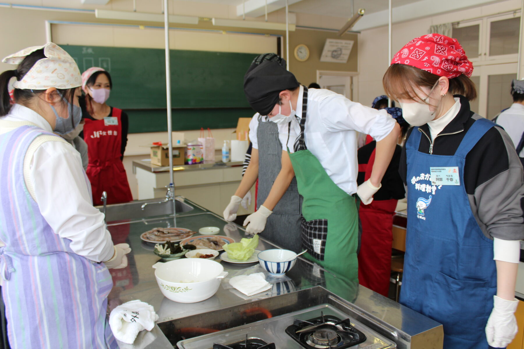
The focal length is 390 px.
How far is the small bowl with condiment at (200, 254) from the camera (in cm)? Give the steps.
Endpoints: (186, 252), (218, 255)
Real size: about 12.8 cm
Size in the image = sqrt((218 - 186)^2 + (255 - 252)^2) = 32 px
Depth = focal length * real size / size in the image = 390 * 12.8 / 32 = 156.0 cm
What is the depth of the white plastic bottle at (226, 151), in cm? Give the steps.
Endpoints: (225, 140), (225, 162)
Real size: about 26.4 cm
Size in the image = 162 - 140 = 22 px
Depth = focal length * real size / size in the image = 390 * 26.4 / 22 = 468.0 cm
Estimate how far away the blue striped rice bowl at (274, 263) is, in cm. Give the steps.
Endpoints: (258, 260), (296, 260)
Real size: about 13.3 cm
Size in the image = 296 - 258 = 38 px
Depth = focal length * real size / size in the image = 390 * 13.3 / 38 = 136.5 cm
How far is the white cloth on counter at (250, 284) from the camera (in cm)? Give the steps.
Endpoints: (228, 281), (271, 286)
Real size: about 14.2 cm
Size in the image = sqrt((271 - 228)^2 + (286 - 281)^2) = 43 px
Depth = focal length * real size / size in the image = 390 * 14.2 / 43 = 128.8 cm
